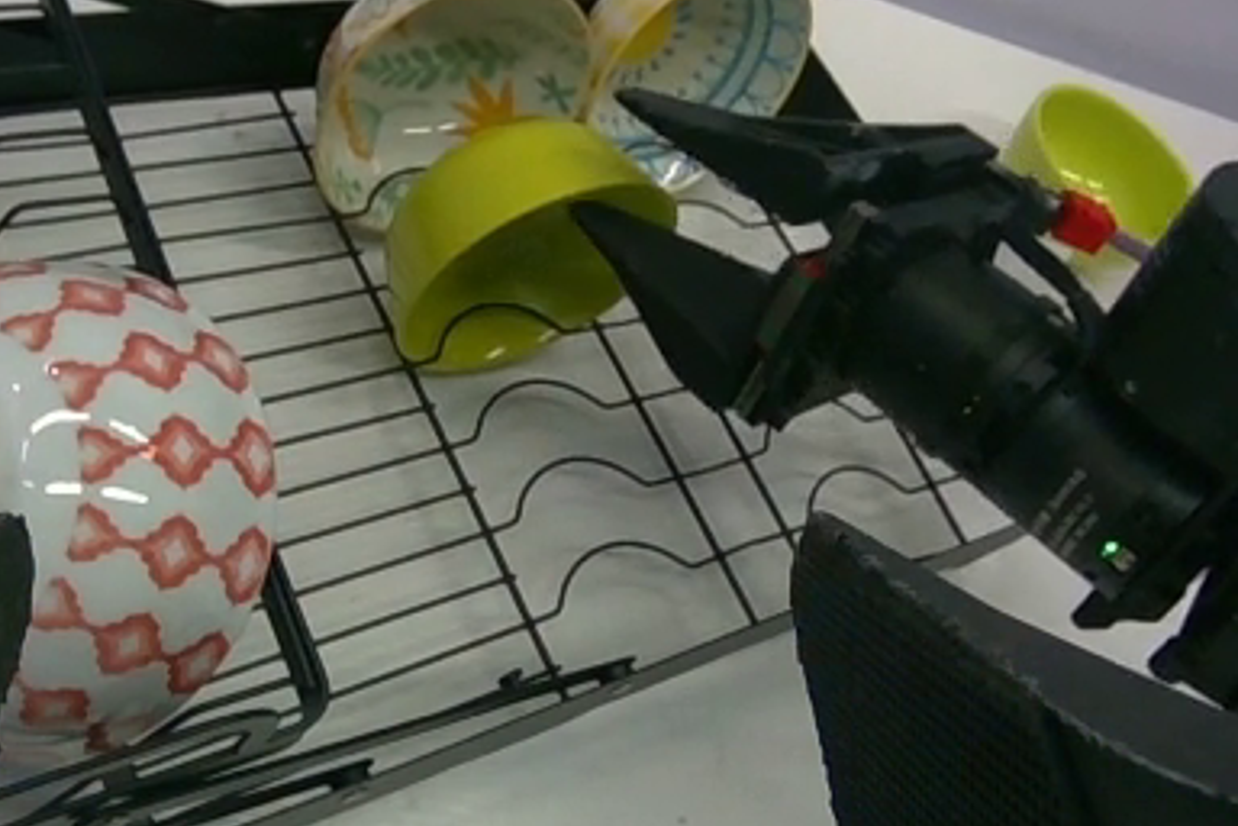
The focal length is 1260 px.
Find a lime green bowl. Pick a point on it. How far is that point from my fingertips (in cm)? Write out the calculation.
Where the fingertips would meet: pixel (396, 599), depth ~ 14.8 cm
Lime green bowl: pixel (498, 275), depth ~ 47.6 cm
Ahead = object depth - fingertip depth = 47.6 - 14.8 = 32.8 cm
Right of the fingertips ~ 2.0 cm
Down from the fingertips ~ -6.8 cm
Straight-line distance = sqrt(ahead**2 + right**2 + down**2) = sqrt(32.8**2 + 2.0**2 + (-6.8)**2) = 33.6 cm
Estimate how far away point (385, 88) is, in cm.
51.5
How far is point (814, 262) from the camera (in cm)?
36.4
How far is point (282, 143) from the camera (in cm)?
51.4
